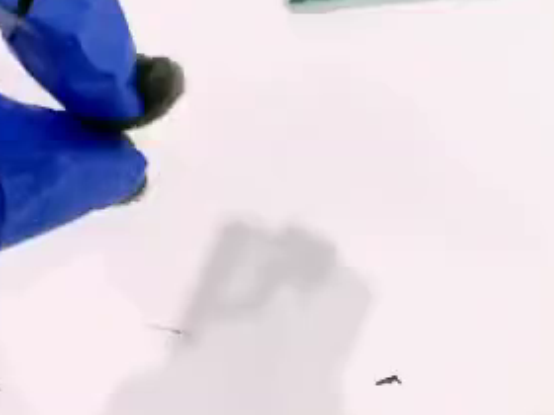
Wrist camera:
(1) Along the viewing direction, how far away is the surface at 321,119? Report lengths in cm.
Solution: The depth is 16.2 centimetres.
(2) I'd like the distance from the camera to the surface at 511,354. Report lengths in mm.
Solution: 142 millimetres or so.
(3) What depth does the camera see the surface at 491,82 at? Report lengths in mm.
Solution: Around 146 millimetres.
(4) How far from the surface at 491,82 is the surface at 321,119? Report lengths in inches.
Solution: That's roughly 1.3 inches.
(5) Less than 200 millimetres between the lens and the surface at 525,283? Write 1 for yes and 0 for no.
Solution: 1
